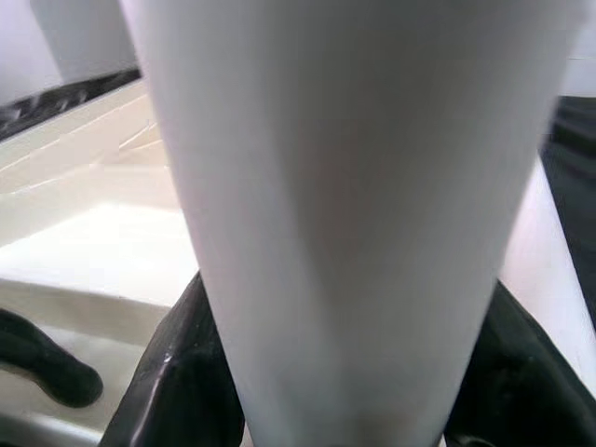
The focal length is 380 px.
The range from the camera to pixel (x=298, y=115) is 0.044m.
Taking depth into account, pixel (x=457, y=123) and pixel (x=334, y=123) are 0.015m apart.
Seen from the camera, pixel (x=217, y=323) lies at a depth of 0.059m.
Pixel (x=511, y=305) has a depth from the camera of 0.062m.
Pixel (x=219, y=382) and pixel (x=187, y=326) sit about 0.011m from each other.
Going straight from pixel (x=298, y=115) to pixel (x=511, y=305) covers 0.048m.
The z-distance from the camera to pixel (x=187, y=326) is 0.060m.
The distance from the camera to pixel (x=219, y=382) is 0.061m.
